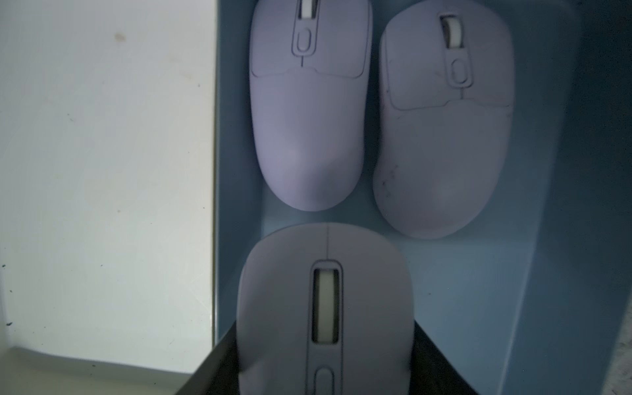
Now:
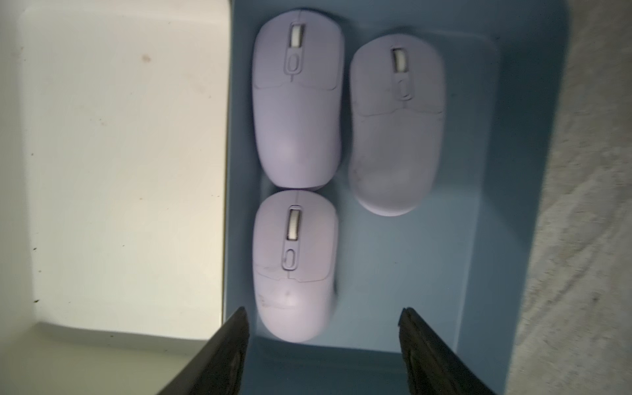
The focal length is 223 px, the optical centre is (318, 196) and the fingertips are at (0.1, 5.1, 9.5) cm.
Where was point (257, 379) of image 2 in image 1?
out of view
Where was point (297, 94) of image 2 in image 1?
[308, 84]
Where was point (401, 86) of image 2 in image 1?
[456, 68]
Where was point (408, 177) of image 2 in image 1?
[461, 192]
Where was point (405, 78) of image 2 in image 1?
[461, 56]
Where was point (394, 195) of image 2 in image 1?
[438, 214]
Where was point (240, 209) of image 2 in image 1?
[235, 231]
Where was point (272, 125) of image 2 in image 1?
[275, 126]
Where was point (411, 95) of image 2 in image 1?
[470, 81]
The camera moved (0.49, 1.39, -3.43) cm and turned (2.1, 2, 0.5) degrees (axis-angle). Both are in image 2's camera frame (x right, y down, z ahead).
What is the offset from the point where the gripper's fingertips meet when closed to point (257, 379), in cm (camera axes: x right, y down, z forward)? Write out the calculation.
In image 1: out of view, so can't triangulate
Estimated depth ≈ 16.5 cm
Right of the camera ≈ -4.6 cm
Down from the camera ≈ 12.7 cm
From the fingertips = (right, down, depth) - fingertips = (-4.6, 12.7, 16.5) - (0.1, 5.1, 9.5) = (-4.7, 7.6, 7.0) cm
Between the fingers? no
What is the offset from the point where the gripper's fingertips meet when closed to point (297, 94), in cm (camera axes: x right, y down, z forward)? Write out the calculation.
In image 1: (308, 84)
Lens distortion: small
With the camera's turn undone = (308, 84) rotated by (-2.1, -2, -0.5) degrees = (299, 94)
Parallax in x = 299 - 297 = 2 px, too small to triangulate
Estimated depth ≈ 13.6 cm
Right of the camera ≈ -1.3 cm
Down from the camera ≈ -5.8 cm
From the fingertips = (right, down, depth) - fingertips = (-1.3, -5.8, 13.6) - (0.1, 5.1, 9.5) = (-1.4, -10.9, 4.1) cm
Between the fingers? no
